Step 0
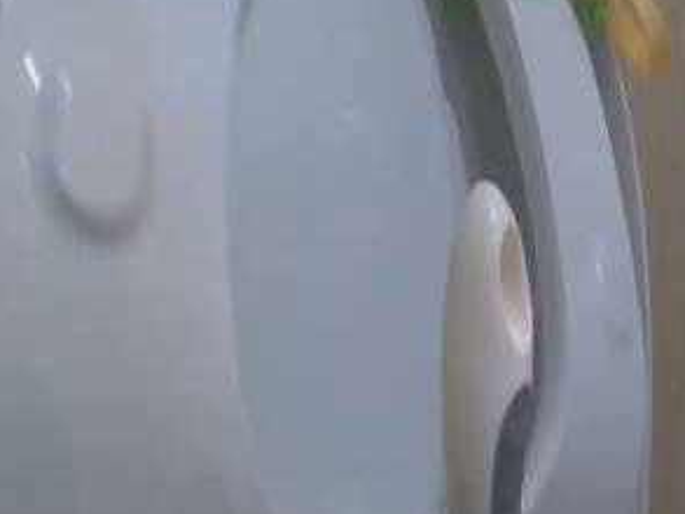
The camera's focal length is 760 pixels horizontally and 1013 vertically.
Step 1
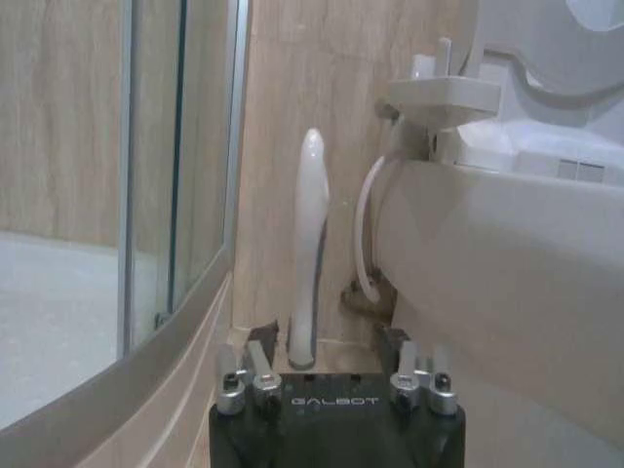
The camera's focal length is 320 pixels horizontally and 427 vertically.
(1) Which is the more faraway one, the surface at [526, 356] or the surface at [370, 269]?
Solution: The surface at [370, 269].
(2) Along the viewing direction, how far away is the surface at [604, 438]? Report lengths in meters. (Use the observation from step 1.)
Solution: ~0.327 meters.
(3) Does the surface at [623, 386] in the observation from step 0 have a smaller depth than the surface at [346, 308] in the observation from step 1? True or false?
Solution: True.
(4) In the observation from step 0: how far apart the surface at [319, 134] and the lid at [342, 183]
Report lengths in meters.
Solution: ~0.024 meters.
